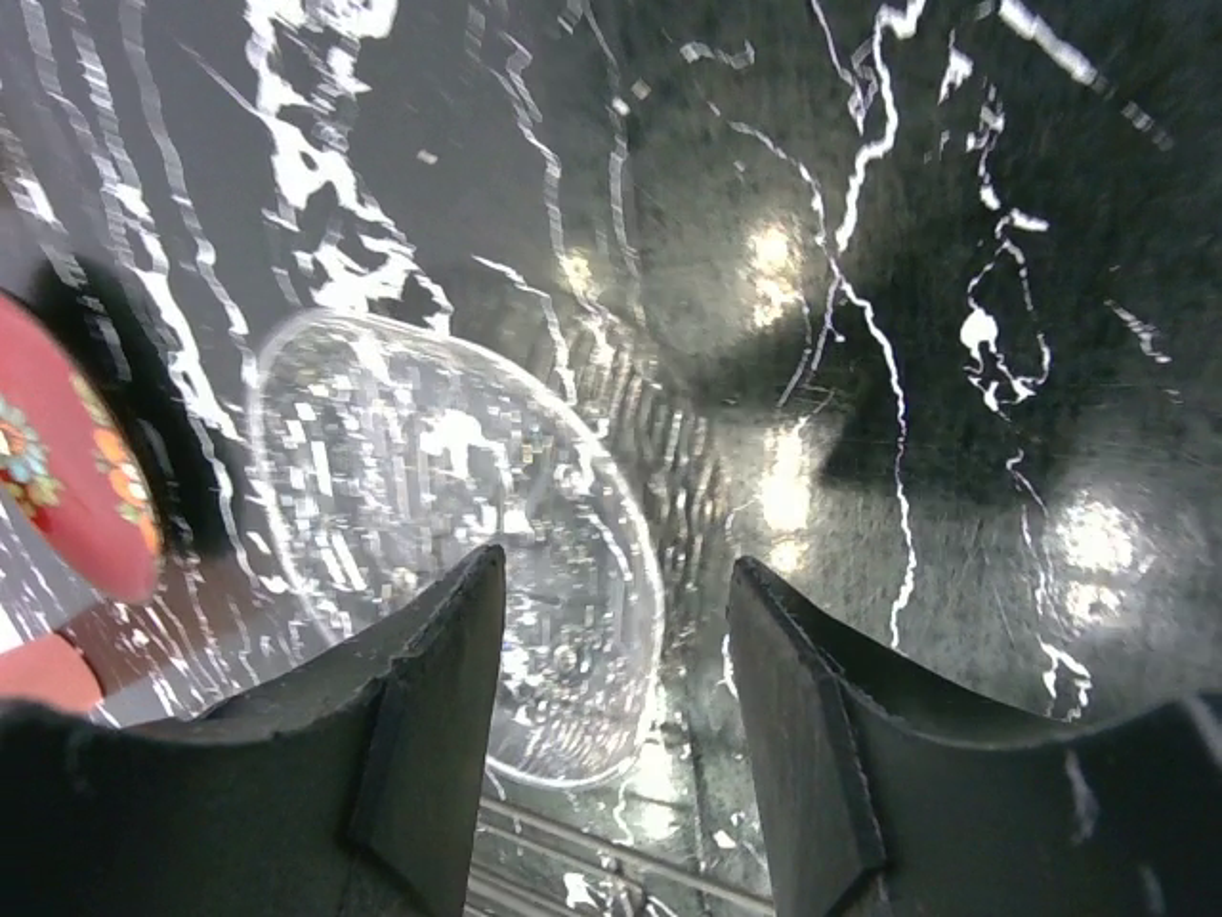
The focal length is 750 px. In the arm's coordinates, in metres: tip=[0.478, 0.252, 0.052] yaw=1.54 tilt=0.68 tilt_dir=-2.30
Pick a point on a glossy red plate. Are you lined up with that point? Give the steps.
Glossy red plate: pixel (69, 472)
Where the gripper would land if lowered vertically: (694, 488)
Offset right in the picture ≈ -0.328 m
Offset up in the picture ≈ -0.074 m (measured parallel to the ground, though from here the point appears above the landing spot)
Picture right, in the arm's axes = (cos(yaw), sin(yaw)) = (cos(1.54), sin(1.54)) = (0.031, 1.000)
Picture up, in the arm's axes = (-sin(yaw), cos(yaw)) = (-1.000, 0.031)
Move = offset right * picture right + offset up * picture up = -0.328 * (0.031, 1.000) + (-0.074) * (-1.000, 0.031) = (0.064, -0.330) m
New position = tip + move = (0.478, 0.252) + (0.064, -0.330) = (0.542, -0.078) m
Length of the move = sqrt(0.064^2 + (-0.330)^2) = 0.336 m
Lined up (within 0.02 m)? 0.336 >= 0.02, so no
